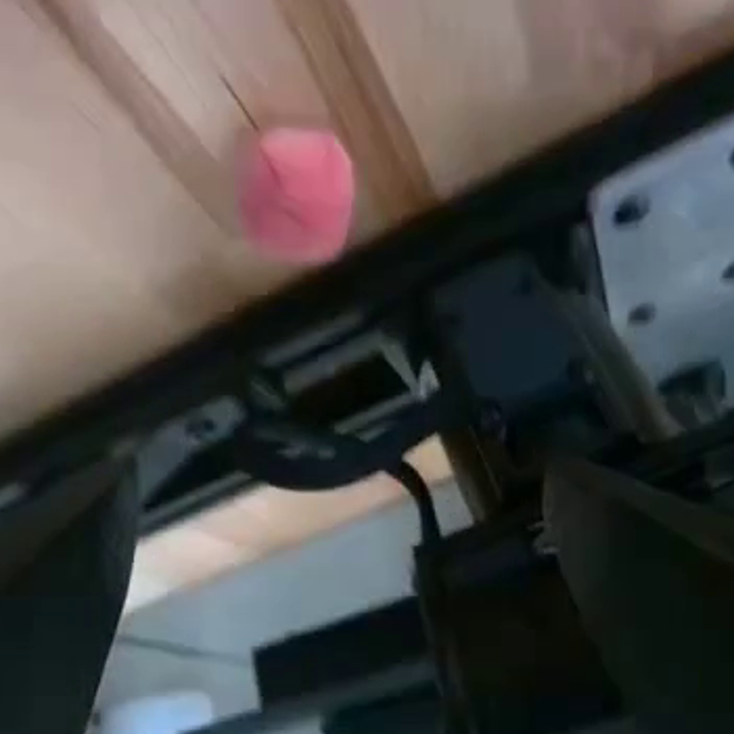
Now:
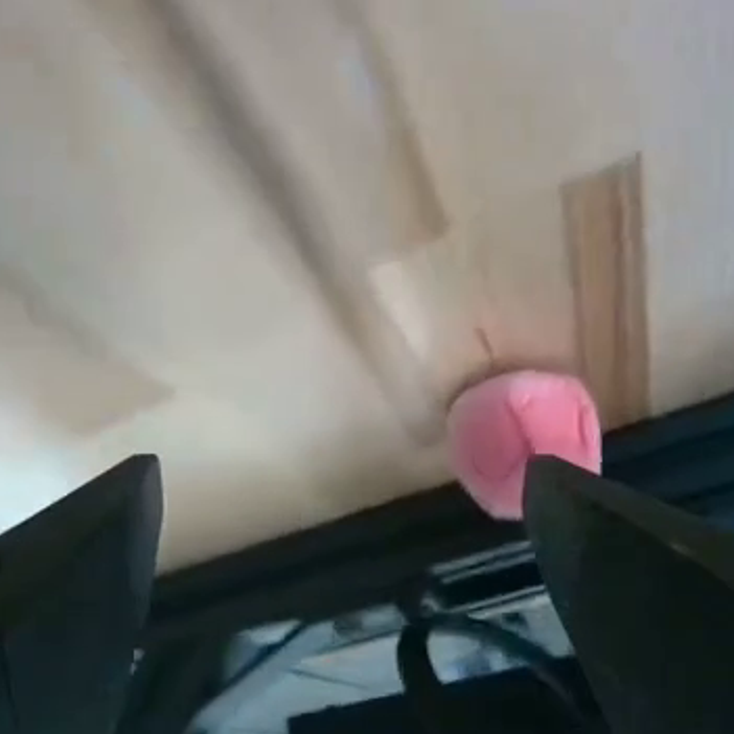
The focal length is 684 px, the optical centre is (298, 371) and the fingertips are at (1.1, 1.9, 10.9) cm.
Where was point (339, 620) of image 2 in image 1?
[189, 418]
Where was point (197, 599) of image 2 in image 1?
[73, 424]
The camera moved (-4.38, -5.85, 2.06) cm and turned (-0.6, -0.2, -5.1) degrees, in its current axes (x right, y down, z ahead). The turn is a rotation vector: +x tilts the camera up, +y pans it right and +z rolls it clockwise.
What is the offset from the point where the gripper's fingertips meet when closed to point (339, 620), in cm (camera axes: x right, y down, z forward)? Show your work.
In image 1: (189, 418)
Lens distortion: small
Without the rotation = (189, 418) rotated by (0.6, 0.2, 5.1) degrees = (188, 401)
Disparity in y = 401 - 620 = -219 px
Pixels from centre = 401 - 371 = 30 px
Depth = (focal length * move down - pixels from centre * move ahead) / disparity = (684 * (-5.85) - 30 * 2.06) / (-219) = (-4001.4 - 61.8) / (-219) = -4063.2 / (-219) = 18.6 cm
Right of the camera = (x - centre x) * depth / focal length = (339 - 298) * 18.6 / 684 = 1.1 cm
Down from the camera = (y - centre y) * depth / focal length = (620 - 371) * 18.6 / 684 = 6.8 cm
Offset = (right, down, depth) - fingertips = (1.1, 6.8, 18.6) - (1.1, 1.9, 10.9) = (0.0, 4.9, 7.7) cm
If I closed now, would that point be between the fingertips? no
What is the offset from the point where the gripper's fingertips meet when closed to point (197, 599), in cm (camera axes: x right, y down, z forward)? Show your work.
In image 1: (73, 424)
Lens distortion: small
Without the rotation = (73, 424) rotated by (0.6, 0.2, 5.1) degrees = (72, 397)
Disparity in y = 397 - 599 = -202 px
Pixels from centre = 397 - 371 = 26 px
Depth = (focal length * move down - pixels from centre * move ahead) / disparity = (684 * (-5.85) - 26 * 2.06) / (-202) = (-4001.4 - 53.56) / (-202) = -4054.96 / (-202) = 20.1 cm
Right of the camera = (x - centre x) * depth / focal length = (197 - 298) * 20.1 / 684 = -3.0 cm
Down from the camera = (y - centre y) * depth / focal length = (599 - 371) * 20.1 / 684 = 6.7 cm
Offset = (right, down, depth) - fingertips = (-3.0, 6.7, 20.1) - (1.1, 1.9, 10.9) = (-4.1, 4.8, 9.2) cm
If I closed now, would that point be between the fingertips? no
